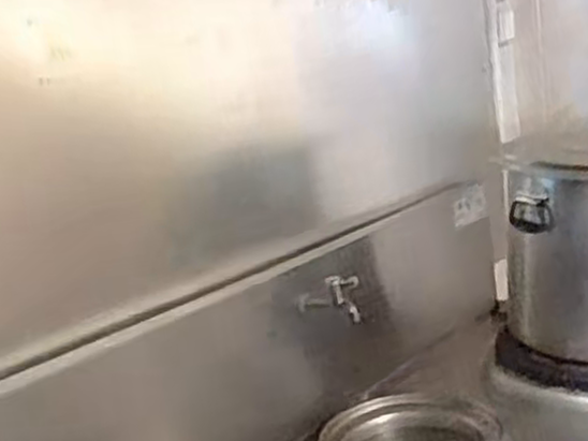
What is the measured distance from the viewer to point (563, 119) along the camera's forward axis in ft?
7.451

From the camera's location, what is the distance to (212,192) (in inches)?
78.54

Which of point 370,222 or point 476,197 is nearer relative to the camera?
point 370,222

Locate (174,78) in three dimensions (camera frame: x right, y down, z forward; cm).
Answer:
(-23.8, -28.3, 173.6)

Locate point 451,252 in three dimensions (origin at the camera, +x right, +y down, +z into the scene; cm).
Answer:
(37.9, 7.8, 206.0)

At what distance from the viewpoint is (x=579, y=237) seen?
1734mm

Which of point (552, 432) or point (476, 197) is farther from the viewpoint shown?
point (476, 197)

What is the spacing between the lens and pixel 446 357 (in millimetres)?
2044

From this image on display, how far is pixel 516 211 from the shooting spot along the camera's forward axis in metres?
1.598

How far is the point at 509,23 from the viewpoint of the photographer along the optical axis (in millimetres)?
2218

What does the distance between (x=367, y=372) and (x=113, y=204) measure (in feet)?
2.191

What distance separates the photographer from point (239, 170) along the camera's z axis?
1983 millimetres

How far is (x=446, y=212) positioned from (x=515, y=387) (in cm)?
54.8

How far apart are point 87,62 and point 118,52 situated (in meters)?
0.061

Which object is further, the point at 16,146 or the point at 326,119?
the point at 326,119

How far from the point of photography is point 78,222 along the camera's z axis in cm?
187.9

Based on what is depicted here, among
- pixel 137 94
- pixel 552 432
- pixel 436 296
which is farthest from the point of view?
pixel 436 296

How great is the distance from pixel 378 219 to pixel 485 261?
0.423 m

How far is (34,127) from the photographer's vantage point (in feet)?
5.483

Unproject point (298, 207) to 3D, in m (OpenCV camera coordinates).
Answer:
(0.013, -0.033, 2.195)

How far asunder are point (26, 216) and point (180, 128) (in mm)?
361

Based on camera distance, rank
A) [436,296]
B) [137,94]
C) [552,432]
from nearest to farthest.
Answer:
[552,432]
[137,94]
[436,296]

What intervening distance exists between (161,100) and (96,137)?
152 mm
